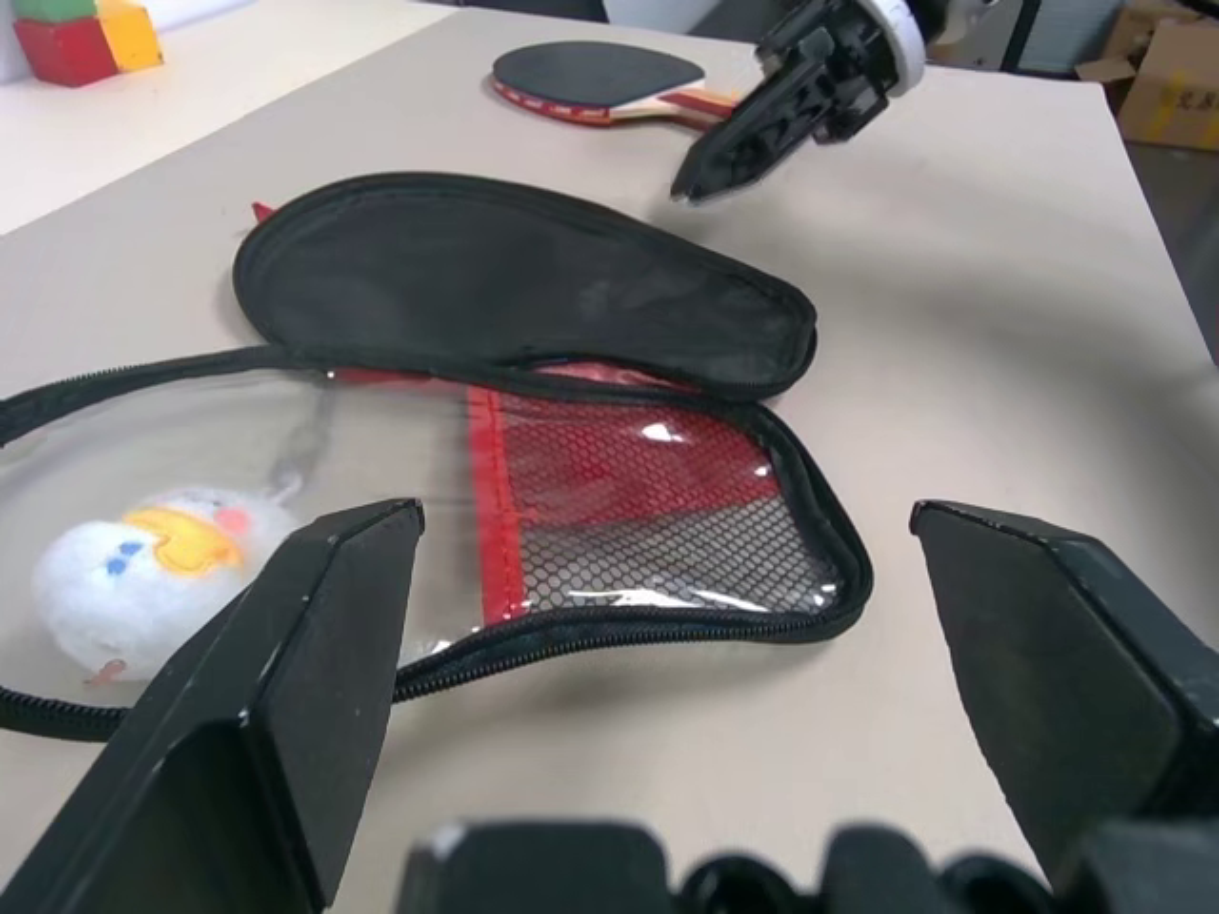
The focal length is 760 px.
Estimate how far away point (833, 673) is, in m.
0.218
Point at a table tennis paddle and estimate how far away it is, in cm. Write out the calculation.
Pixel: (595, 84)
Endpoints: (492, 82), (701, 85)
Span in the image = sqrt((701 - 492)^2 + (85 - 82)^2) = 209 px
True span ≈ 16.5 cm
Distance = focal length * true span / span in the image = 760 * 16.5 / 209 = 60.0 cm
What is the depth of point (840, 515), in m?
0.241
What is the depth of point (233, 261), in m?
0.387
